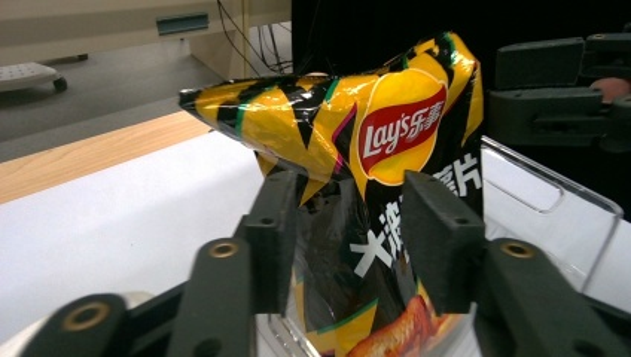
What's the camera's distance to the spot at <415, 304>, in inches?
5.9
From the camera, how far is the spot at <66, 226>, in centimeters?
27.4
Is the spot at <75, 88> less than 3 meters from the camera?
Yes.
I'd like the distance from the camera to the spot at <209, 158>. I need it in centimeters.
35.9
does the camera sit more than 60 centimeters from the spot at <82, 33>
Yes.
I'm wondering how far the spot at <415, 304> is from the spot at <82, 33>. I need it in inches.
54.5
